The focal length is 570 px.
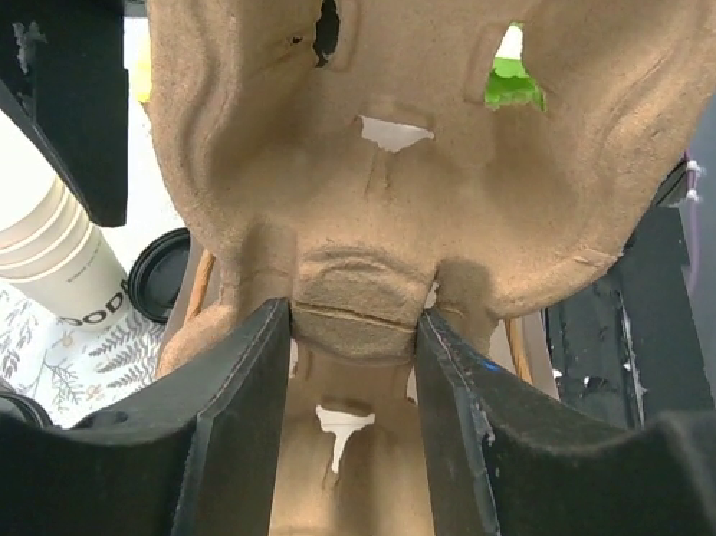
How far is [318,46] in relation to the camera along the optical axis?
5.91 inches

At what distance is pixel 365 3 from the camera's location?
0.138m

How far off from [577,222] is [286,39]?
0.268 feet

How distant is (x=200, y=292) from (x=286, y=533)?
0.080m

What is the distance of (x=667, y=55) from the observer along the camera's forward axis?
3.95 inches

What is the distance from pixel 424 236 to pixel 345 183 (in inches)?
1.01

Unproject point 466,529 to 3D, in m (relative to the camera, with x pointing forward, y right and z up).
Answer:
(0.079, 0.015, -0.036)

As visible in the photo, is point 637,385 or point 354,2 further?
point 637,385

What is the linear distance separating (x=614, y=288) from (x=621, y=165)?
0.411 metres

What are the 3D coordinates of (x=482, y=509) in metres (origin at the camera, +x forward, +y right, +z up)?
(0.069, 0.015, -0.029)

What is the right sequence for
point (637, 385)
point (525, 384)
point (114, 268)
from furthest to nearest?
point (114, 268) → point (637, 385) → point (525, 384)

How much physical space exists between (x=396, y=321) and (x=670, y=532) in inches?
4.10

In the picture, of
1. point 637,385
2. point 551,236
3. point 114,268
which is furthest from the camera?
point 114,268

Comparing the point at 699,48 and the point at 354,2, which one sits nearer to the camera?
the point at 699,48

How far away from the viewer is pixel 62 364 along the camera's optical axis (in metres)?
0.483

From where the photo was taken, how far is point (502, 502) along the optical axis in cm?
6.1

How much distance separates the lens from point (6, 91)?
0.167 m

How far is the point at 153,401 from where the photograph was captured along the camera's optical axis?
8.3 cm

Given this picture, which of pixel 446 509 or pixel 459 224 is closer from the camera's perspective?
pixel 446 509

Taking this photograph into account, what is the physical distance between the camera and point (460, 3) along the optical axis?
0.441 ft

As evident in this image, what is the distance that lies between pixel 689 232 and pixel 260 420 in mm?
520

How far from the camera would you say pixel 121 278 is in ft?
1.591

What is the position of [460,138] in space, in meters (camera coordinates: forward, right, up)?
(0.151, 0.028, 0.035)
